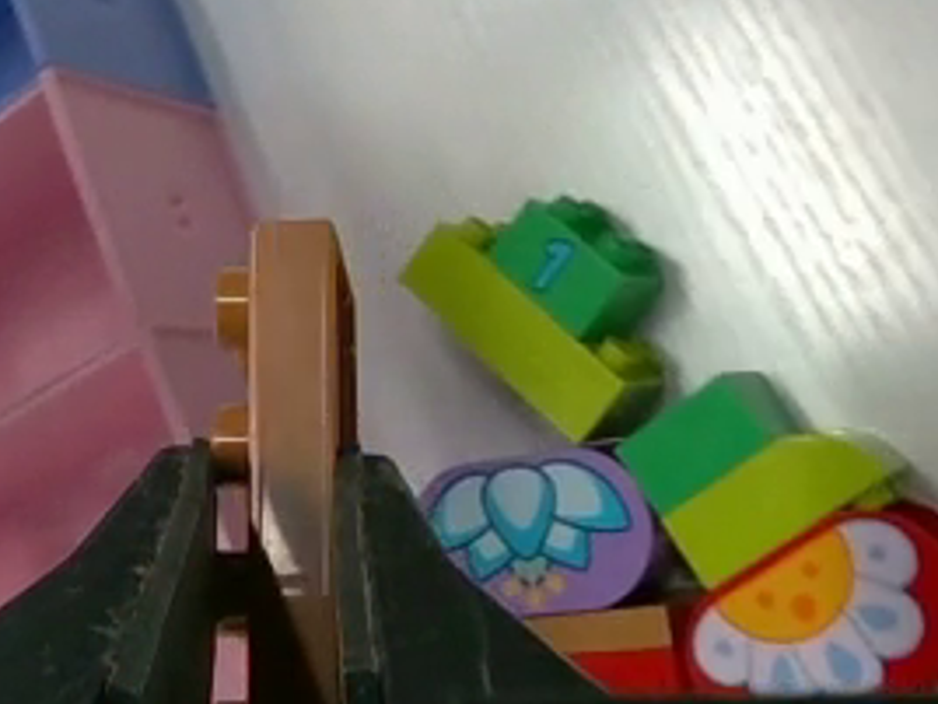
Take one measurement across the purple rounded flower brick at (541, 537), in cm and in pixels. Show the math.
Real size ≈ 3.6 cm
Opposite edges: (529, 457), (553, 609)
Size in pixels = √((553 - 529)² + (609 - 457)²) = 154 px
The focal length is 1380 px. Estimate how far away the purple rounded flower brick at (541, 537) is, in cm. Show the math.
Distance from the camera = focal length · real size / size in pixels = 1380 · 3.6 / 154 = 32.3 cm
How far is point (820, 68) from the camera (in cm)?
32.5
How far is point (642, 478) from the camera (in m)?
0.315
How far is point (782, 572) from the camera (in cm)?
29.8
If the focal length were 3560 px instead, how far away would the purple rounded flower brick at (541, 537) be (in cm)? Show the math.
Distance from the camera = focal length · real size / size in pixels = 3560 · 3.6 / 154 = 83.2 cm
